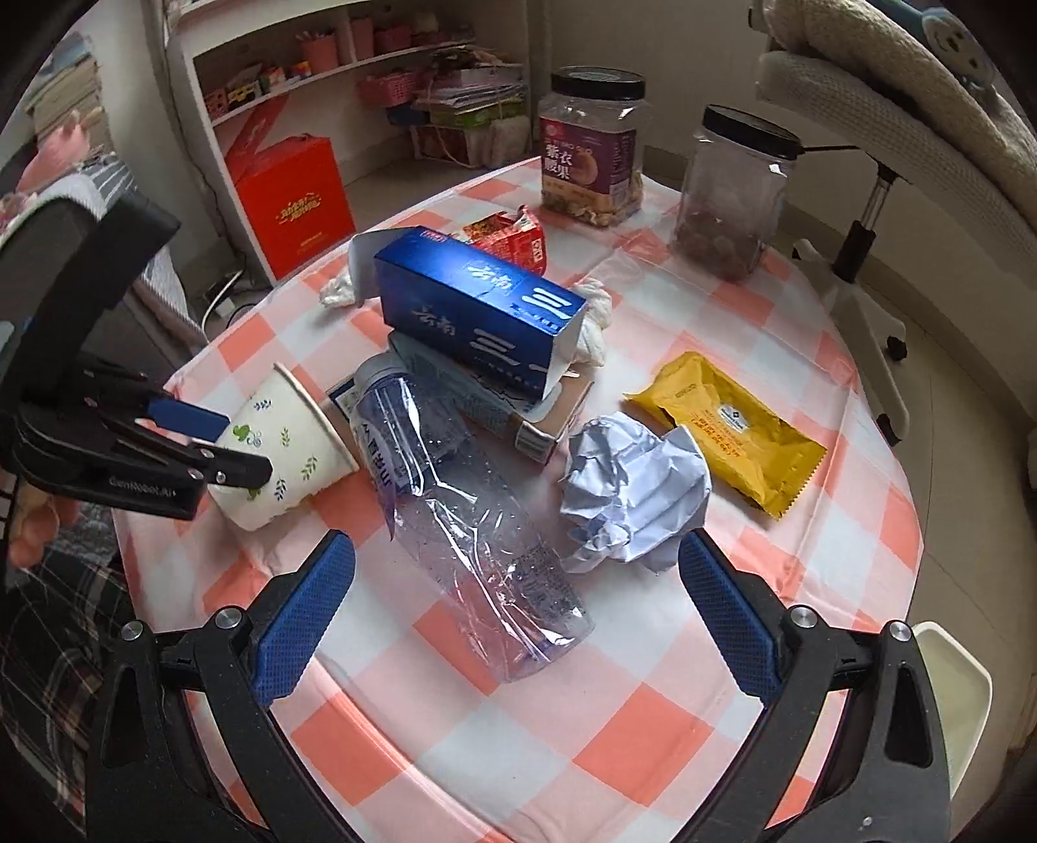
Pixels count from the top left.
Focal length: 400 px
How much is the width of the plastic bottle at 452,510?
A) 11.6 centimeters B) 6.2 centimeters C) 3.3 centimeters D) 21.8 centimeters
B

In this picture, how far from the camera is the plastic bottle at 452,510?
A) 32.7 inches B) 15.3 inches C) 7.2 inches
C

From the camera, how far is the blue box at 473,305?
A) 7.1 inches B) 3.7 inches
A

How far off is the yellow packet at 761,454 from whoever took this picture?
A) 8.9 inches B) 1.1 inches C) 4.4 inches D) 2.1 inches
A

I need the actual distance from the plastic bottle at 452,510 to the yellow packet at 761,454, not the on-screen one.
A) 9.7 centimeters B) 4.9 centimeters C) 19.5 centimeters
C

